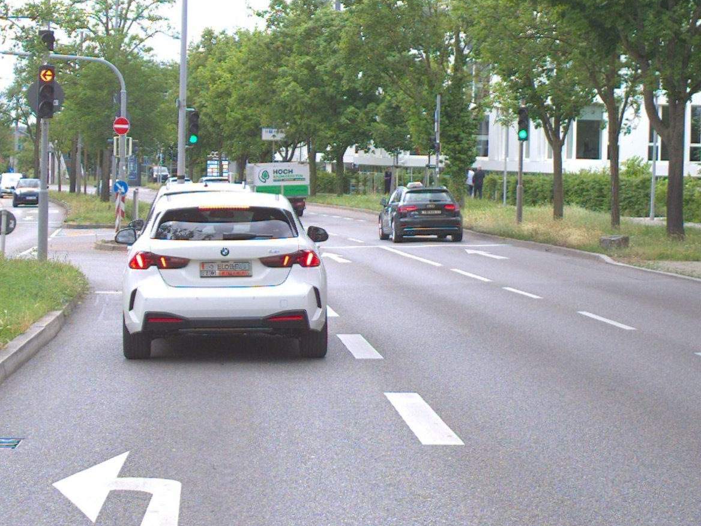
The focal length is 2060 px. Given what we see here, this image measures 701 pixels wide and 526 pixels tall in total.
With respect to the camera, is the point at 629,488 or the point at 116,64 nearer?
the point at 629,488

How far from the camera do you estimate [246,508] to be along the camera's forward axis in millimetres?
9792

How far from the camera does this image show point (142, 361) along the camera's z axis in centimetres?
1791

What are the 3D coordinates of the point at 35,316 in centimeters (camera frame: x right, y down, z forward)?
(-323, 55, 2106)

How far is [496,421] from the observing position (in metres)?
13.5

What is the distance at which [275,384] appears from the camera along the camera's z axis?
15946 millimetres

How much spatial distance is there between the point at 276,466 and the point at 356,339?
30.1ft

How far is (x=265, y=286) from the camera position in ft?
57.3

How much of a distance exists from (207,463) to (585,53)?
129 feet

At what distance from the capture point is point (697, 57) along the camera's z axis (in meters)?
43.7

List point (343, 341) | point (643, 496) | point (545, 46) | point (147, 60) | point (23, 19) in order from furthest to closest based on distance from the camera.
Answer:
point (147, 60)
point (545, 46)
point (23, 19)
point (343, 341)
point (643, 496)

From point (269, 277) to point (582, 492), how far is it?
7474mm

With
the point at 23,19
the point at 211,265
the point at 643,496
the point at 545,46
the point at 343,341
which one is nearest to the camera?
the point at 643,496

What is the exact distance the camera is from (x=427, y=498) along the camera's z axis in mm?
10147

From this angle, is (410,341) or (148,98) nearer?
(410,341)

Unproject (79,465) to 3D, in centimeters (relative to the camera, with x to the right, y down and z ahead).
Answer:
(-149, 111, 1130)

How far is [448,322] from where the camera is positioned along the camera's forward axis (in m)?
22.9

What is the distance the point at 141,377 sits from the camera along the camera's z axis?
654 inches

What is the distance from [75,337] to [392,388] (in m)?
6.29

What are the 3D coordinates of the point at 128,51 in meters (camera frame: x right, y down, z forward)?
(-8.34, -7.89, 77.11)

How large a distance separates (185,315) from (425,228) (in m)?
33.7

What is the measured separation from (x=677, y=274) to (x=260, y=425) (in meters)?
21.5

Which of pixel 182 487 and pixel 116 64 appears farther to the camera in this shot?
pixel 116 64
